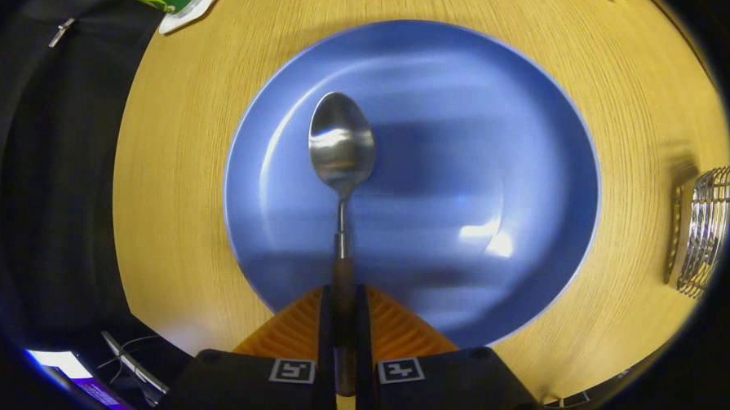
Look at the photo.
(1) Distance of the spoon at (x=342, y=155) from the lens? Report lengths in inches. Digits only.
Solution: 5.4
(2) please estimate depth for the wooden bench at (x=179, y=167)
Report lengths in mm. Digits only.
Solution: 199
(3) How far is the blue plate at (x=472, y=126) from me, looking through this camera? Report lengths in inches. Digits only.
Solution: 5.0
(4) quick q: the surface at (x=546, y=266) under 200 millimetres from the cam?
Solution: yes
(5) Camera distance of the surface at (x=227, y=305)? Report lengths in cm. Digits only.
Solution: 18.6
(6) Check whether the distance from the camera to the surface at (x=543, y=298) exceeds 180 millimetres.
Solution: no
